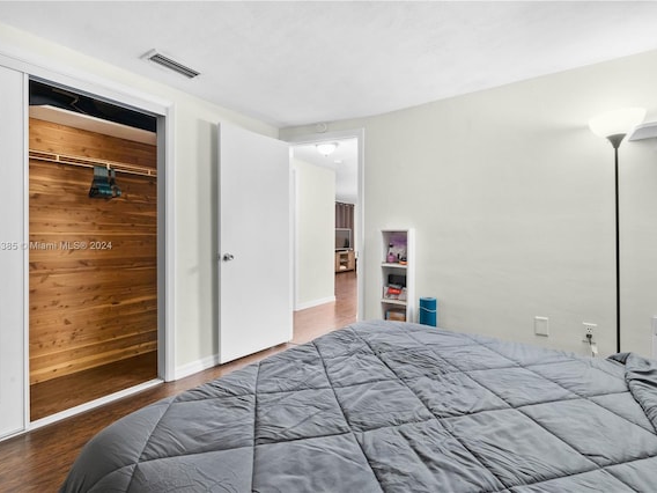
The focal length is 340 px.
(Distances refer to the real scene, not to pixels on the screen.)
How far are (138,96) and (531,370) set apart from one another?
301 centimetres

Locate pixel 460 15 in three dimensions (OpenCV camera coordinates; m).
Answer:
(0.73, -1.27, 1.86)

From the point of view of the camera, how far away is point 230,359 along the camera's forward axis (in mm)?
3169

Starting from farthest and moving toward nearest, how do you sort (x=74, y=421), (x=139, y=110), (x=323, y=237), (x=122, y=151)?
(x=323, y=237) > (x=122, y=151) > (x=139, y=110) > (x=74, y=421)

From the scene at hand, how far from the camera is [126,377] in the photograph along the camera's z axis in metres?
2.91

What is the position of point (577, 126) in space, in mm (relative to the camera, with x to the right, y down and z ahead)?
(1823, -875, 2447)

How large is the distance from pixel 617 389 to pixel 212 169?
10.2 feet

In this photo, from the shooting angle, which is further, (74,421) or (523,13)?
(74,421)

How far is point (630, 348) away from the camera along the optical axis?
7.47 feet

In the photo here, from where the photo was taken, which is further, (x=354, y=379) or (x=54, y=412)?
(x=54, y=412)

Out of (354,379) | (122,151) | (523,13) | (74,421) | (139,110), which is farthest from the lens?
(122,151)

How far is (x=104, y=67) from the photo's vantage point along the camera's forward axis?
2.41 meters

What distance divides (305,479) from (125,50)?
2.66 m

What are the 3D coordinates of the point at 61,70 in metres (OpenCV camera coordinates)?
(-1.69, -1.12, 2.18)

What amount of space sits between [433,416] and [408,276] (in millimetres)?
2140

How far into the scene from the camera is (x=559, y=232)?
2.52 m

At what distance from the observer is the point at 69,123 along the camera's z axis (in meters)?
2.87

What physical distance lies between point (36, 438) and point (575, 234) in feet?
12.3

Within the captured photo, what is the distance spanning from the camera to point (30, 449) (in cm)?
192

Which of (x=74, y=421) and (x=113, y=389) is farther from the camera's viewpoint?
(x=113, y=389)

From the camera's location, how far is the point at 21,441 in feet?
6.52

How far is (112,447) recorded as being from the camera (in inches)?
35.6

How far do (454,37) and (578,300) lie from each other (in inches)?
79.9
